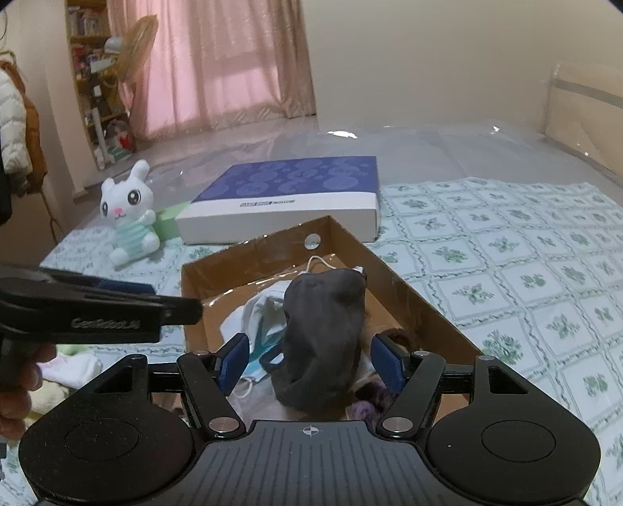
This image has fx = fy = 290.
Between the surface at <295, 64> and the surface at <534, 303>, what's the distance? (Unit: centimeters)
=> 185.1
Is the surface at <188, 102> located more distant from the camera compared to the surface at <395, 204>? True or false?
=> True.
How far does the surface at <248, 132> lie from the point of view of this shot? (Unit: centimeters)
=> 155.5
how far apart the surface at <395, 204> and the surface at <289, 440>
(Unit: centimeters)
=> 53.9
Give the range difference of the surface at <206, 247> relative to the surface at <289, 440>. (Unit: centimeters)
=> 46.3
